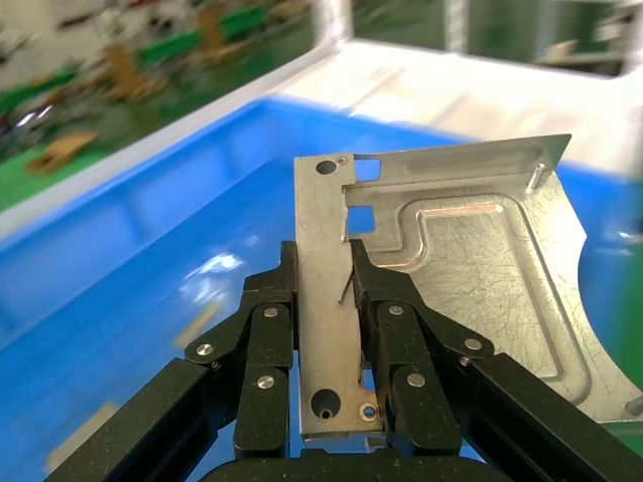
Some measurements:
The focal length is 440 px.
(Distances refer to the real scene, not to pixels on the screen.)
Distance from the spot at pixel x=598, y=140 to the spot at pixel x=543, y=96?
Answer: Best guess: 4.5 inches.
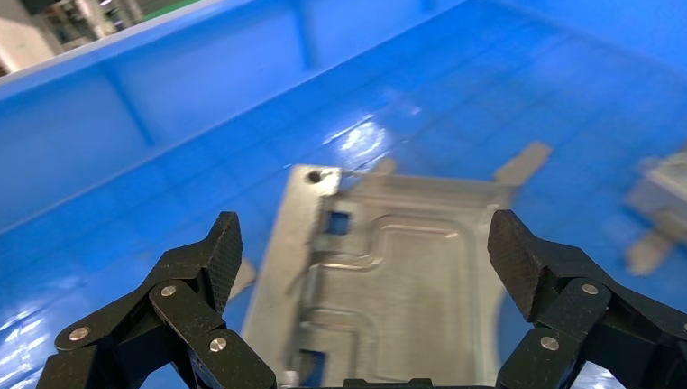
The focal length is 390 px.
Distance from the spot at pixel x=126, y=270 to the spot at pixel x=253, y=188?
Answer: Best guess: 5.1 inches.
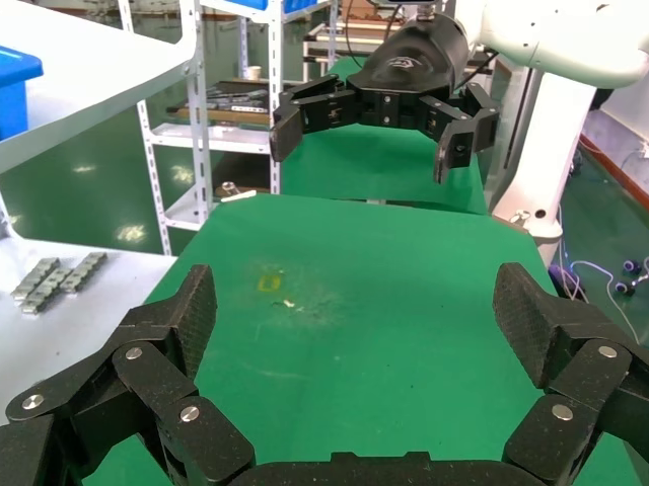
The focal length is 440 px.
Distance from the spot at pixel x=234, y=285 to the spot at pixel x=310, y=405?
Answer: Best guess: 9.7 inches.
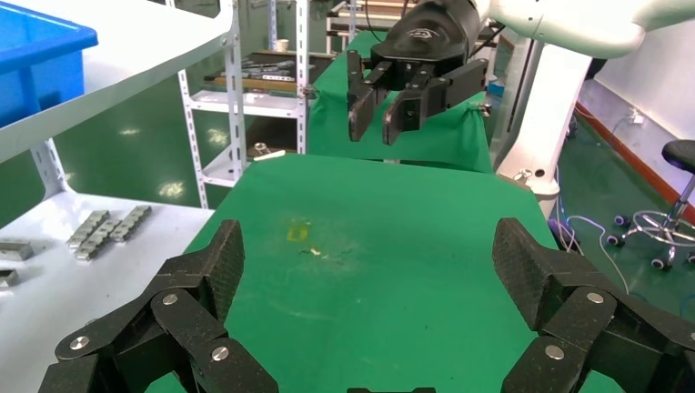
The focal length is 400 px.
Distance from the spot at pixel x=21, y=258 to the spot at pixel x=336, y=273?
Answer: Best guess: 25.3 inches.
